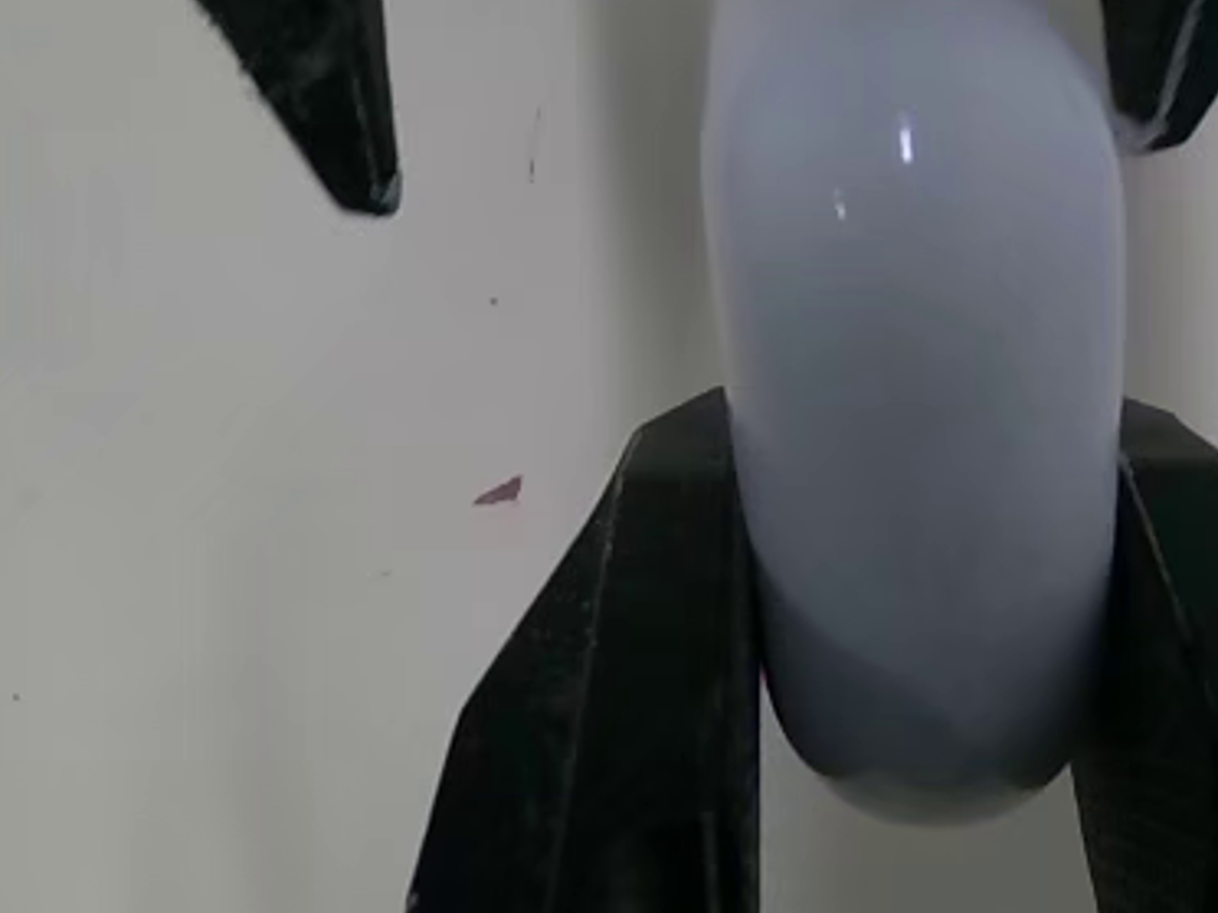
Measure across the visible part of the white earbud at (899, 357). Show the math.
Real size ≈ 2.1 cm
Opposite edges: (730, 367), (1122, 346)
Size in the image = √((1122 - 730)² + (367 - 346)²) = 393 px
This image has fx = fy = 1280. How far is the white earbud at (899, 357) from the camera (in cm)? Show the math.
Depth = focal length × real size / size in the image = 1280 × 2.1 / 393 = 6.8 cm
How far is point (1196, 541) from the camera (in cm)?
6.9
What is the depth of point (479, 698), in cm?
6.4
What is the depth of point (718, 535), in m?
0.07
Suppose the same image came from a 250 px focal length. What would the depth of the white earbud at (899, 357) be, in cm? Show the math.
Depth = focal length × real size / size in the image = 250 × 2.1 / 393 = 1.3 cm
